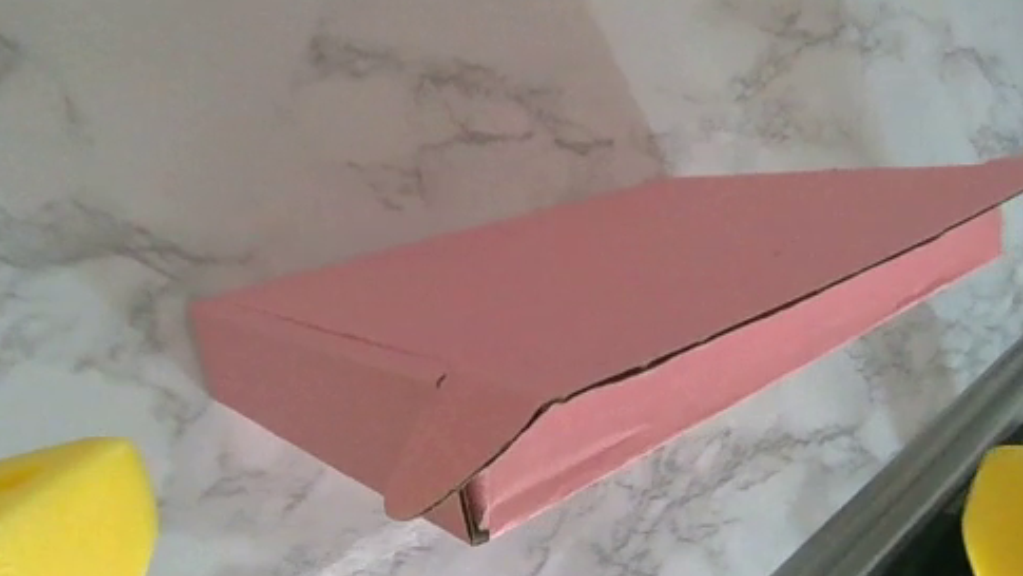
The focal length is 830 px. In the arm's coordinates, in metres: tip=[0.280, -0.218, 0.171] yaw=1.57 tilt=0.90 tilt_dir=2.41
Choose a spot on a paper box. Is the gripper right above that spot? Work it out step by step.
Paper box: pixel (477, 372)
Where the gripper would land: (456, 461)
Gap right in the image ≈ 0.009 m
Gap up in the image ≈ 0.011 m
Image right, in the arm's axes = (cos(yaw), sin(yaw)) = (cos(1.57), sin(1.57)) = (0.001, 1.000)
Image up, in the arm's axes = (-sin(yaw), cos(yaw)) = (-1.000, 0.001)
Move = gap right * image right + gap up * image up = 0.009 * (0.001, 1.000) + 0.011 * (-1.000, 0.001) = (-0.011, 0.009) m
New position = tip + move = (0.280, -0.218) + (-0.011, 0.009) = (0.269, -0.209) m
Length of the move = sqrt((-0.011)^2 + 0.009^2) = 0.014 m
Lined up (within 0.02 m)? 0.014 < 0.02, so yes
